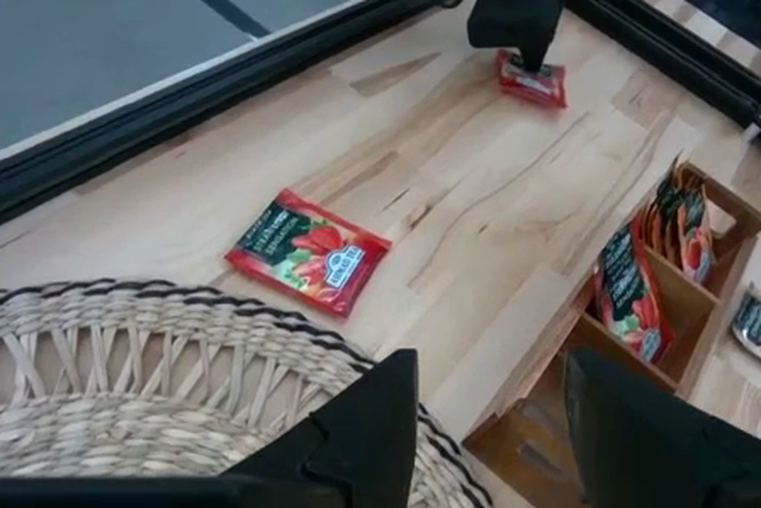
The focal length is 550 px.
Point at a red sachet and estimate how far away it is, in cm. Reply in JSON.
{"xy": [303, 250], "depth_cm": 32.0}
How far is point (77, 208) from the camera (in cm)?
29.7
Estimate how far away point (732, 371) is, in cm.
37.0
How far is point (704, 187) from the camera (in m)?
0.373
